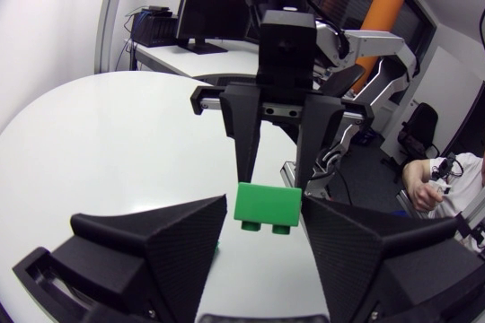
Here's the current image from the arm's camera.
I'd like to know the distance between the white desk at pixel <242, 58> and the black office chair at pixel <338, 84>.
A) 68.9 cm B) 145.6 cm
A) 68.9 cm
